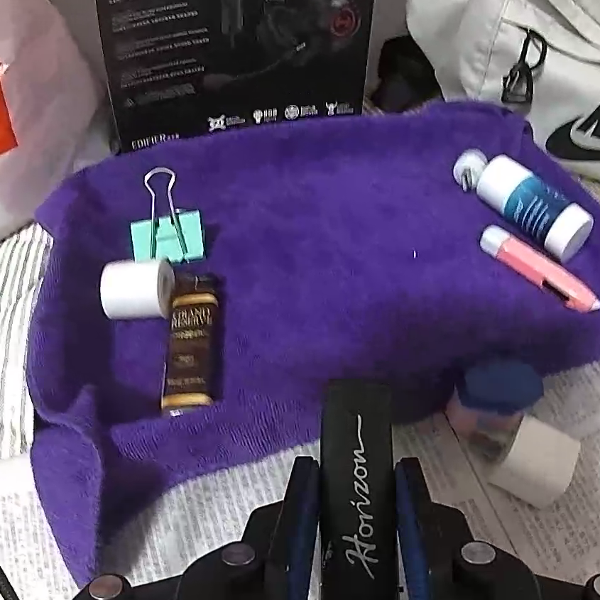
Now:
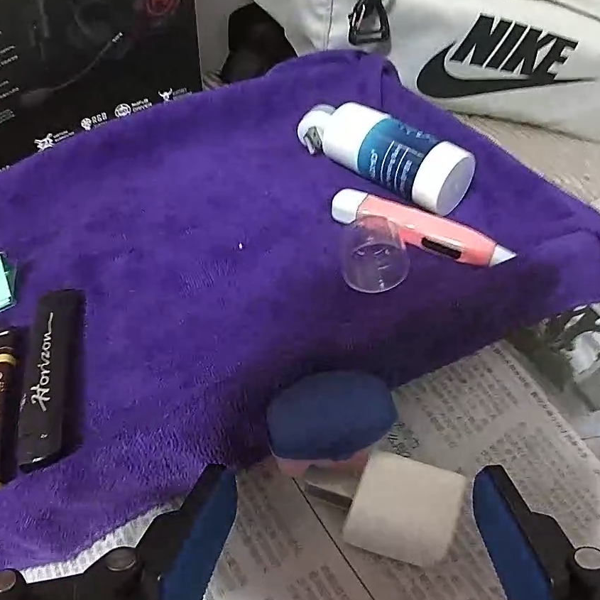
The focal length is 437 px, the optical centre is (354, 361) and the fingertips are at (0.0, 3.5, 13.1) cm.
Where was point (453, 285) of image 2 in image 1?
[562, 320]
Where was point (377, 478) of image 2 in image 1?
[529, 433]
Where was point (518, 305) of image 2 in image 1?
out of view
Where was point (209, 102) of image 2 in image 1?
[378, 124]
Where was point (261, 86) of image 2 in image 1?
[423, 121]
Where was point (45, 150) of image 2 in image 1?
[223, 130]
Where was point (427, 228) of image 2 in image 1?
[547, 272]
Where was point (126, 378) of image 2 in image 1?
[322, 336]
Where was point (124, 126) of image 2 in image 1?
[306, 127]
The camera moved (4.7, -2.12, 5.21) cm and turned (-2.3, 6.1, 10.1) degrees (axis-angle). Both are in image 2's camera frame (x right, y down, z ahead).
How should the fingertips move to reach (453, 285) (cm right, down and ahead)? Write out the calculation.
Match in image 1: (562, 320)
Lens distortion: too large to triangulate
Estimated depth ≈ 13.8 cm
Right of the camera = (x - centre x) · depth / focal length = (453 - 354) · 13.8 / 437 = 3.1 cm
Down from the camera = (y - centre y) · depth / focal length = (285 - 361) · 13.8 / 437 = -2.4 cm
From the fingertips = (right, down, depth) - fingertips = (3.1, -2.4, 13.8) - (0.0, 3.5, 13.1) = (3.1, -5.9, 0.7) cm
Between the fingers? no
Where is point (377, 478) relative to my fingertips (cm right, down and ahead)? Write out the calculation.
Match in image 1: (529, 433)
Lens distortion: too large to triangulate
Estimated depth ≈ 11.2 cm
Right of the camera = (x - centre x) · depth / focal length = (377 - 354) · 11.2 / 437 = 0.6 cm
Down from the camera = (y - centre y) · depth / focal length = (478 - 361) · 11.2 / 437 = 3.0 cm
From the fingertips = (right, down, depth) - fingertips = (0.6, 3.0, 11.2) - (0.0, 3.5, 13.1) = (0.6, -0.5, -1.9) cm
Between the fingers? yes
